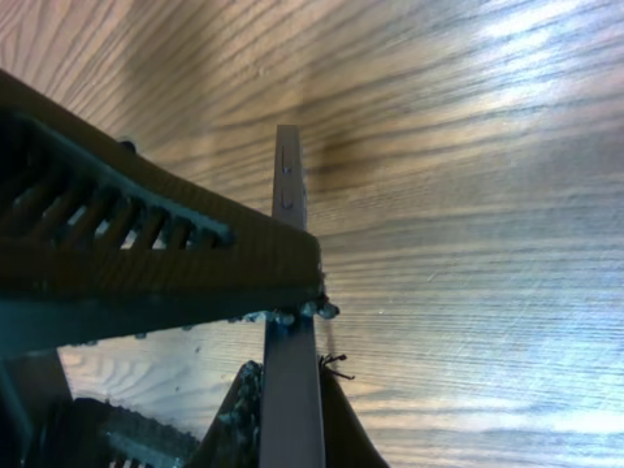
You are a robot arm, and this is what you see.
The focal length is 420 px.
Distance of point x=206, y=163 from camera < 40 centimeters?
Yep.
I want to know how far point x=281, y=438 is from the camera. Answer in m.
0.061 meters.
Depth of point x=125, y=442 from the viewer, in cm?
12.8 centimeters.
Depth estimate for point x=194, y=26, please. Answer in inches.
8.5 inches.
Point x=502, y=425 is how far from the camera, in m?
0.200 meters.
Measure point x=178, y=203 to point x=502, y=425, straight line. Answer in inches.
7.7 inches.
